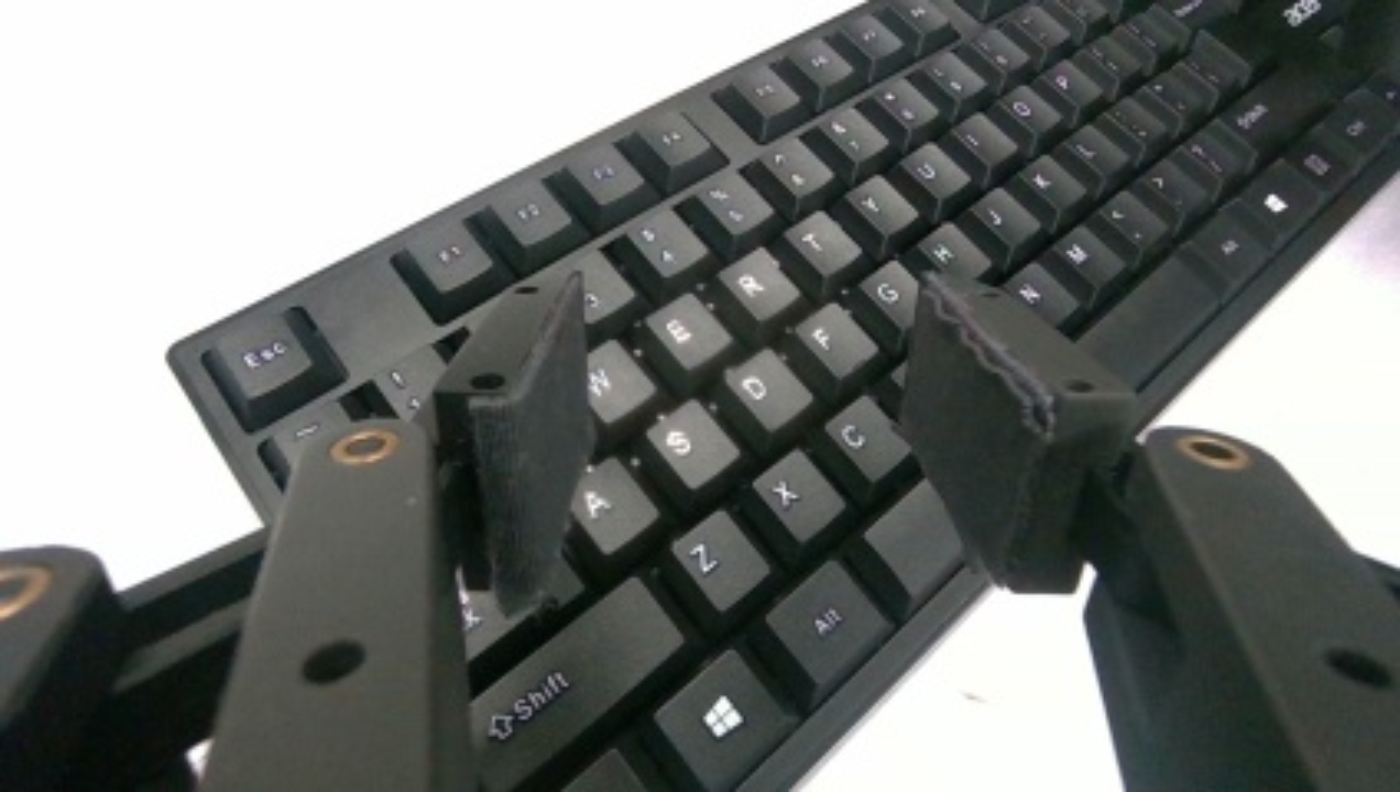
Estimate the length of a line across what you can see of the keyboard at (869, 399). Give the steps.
Physical size ≈ 13.2 cm
Edges: (709, 80), (971, 602)
Apparent size = √((971 - 709)² + (602 - 80)²) = 584 px
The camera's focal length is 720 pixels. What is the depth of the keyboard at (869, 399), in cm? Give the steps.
Depth = focal length · physical size / apparent size = 720 · 13.2 / 584 = 16.3 cm
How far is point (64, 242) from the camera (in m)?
0.15
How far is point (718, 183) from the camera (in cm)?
15.9
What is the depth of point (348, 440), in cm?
7.8
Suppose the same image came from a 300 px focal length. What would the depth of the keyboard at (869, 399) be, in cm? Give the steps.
Depth = focal length · physical size / apparent size = 300 · 13.2 / 584 = 6.8 cm
